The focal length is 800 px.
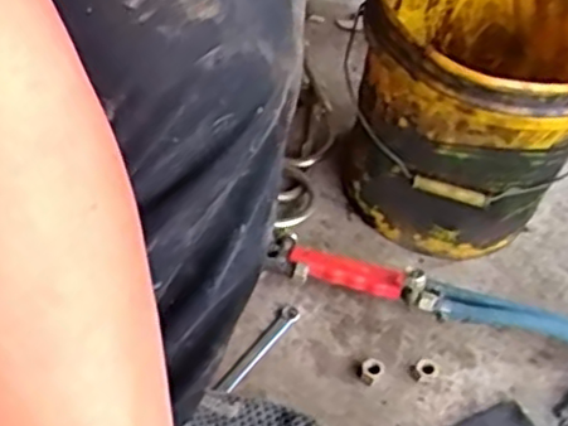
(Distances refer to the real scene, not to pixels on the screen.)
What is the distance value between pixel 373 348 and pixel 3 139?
603mm

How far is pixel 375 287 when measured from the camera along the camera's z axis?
2.666ft

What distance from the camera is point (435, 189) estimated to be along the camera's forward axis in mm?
804

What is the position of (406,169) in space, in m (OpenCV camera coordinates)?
(0.121, -0.043, 0.804)

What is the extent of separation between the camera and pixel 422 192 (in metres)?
0.81

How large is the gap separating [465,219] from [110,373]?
598 mm

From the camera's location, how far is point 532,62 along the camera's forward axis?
873 mm

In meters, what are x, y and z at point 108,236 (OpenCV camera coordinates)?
(-0.059, 0.008, 0.266)

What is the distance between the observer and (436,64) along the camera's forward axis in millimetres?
708

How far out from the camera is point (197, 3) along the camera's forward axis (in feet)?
0.95

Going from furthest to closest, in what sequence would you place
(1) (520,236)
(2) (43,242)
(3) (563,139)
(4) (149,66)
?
(1) (520,236) → (3) (563,139) → (4) (149,66) → (2) (43,242)

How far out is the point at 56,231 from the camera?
0.25 metres

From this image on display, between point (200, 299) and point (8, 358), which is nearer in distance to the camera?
point (8, 358)

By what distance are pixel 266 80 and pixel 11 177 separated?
0.12 meters

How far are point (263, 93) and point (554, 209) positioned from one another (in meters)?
0.67

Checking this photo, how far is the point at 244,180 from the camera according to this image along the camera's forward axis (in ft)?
1.36

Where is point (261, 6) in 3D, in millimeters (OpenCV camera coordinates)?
(-9, -79, 309)

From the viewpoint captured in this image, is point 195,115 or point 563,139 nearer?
point 195,115

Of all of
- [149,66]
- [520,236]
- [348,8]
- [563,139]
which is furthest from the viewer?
[348,8]

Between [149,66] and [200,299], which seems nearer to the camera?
[149,66]

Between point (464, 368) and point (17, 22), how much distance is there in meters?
0.65

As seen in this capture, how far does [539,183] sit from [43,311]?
2.033ft

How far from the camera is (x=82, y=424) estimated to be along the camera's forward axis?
0.910ft
